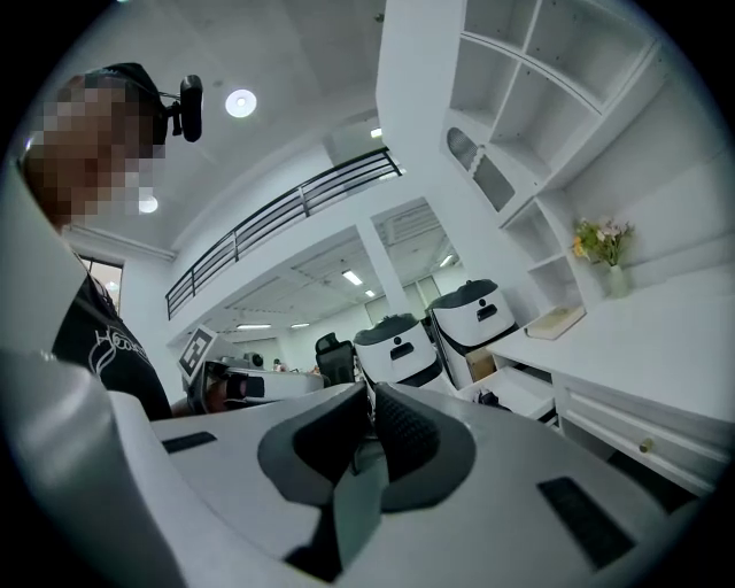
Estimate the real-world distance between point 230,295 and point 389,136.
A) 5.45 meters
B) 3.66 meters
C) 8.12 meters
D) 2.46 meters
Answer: B)
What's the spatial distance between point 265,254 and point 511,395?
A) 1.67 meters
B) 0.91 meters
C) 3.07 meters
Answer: C)
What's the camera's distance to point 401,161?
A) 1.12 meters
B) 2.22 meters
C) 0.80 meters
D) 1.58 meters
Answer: B)
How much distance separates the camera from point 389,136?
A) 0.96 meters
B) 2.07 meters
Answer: B)
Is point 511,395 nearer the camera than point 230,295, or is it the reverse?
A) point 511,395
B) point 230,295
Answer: A)
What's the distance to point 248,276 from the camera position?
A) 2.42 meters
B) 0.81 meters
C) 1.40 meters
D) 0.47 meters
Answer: A)
